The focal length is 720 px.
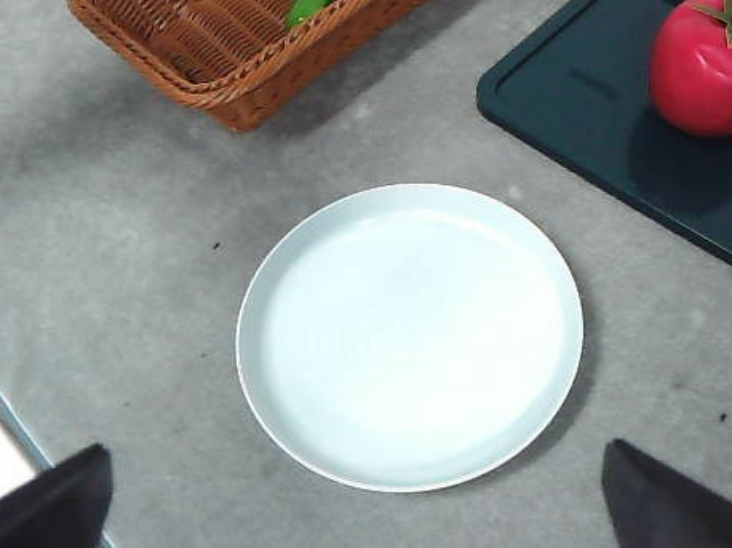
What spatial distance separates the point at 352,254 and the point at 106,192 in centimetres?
18.9

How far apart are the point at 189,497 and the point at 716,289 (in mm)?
299

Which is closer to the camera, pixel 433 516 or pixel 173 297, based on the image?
pixel 433 516

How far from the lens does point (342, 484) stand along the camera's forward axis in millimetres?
363

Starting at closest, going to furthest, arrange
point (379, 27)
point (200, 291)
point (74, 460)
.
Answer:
point (74, 460) < point (200, 291) < point (379, 27)

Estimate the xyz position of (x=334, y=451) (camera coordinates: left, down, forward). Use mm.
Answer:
(16, 91, 367)

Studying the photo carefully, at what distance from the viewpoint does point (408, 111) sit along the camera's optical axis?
1.616 feet

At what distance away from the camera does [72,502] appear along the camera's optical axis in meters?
0.106

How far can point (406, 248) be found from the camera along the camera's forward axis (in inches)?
16.83

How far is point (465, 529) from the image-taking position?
342 mm

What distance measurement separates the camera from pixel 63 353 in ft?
1.420

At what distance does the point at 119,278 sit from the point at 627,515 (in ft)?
1.313

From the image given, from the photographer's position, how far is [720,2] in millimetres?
403

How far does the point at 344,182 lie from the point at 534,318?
0.156 meters

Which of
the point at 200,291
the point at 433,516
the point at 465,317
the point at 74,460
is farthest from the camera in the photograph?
the point at 200,291

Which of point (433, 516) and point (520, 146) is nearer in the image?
point (433, 516)

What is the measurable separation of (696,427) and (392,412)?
148 millimetres

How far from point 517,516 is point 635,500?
0.250 metres

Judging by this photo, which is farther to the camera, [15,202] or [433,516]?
[15,202]

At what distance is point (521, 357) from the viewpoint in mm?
380

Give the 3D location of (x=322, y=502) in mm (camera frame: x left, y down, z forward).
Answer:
(22, 115, 360)

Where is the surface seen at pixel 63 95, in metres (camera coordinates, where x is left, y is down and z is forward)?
(0.234, -0.138, 0.560)

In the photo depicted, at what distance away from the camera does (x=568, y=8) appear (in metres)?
0.507
